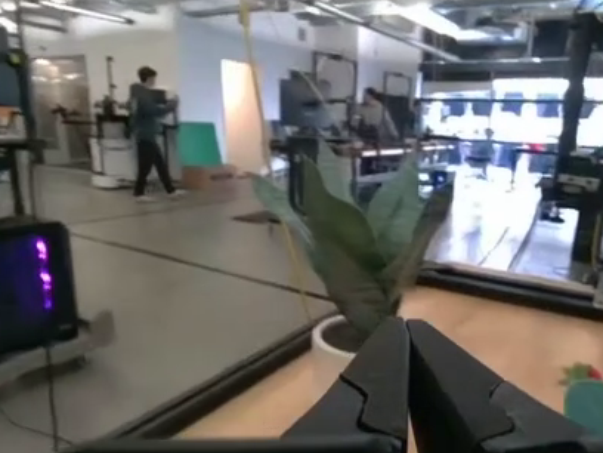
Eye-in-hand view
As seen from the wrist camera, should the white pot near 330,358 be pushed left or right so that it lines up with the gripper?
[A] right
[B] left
A
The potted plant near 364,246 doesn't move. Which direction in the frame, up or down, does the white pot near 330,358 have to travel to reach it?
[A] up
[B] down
A
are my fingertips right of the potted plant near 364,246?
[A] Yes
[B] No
A
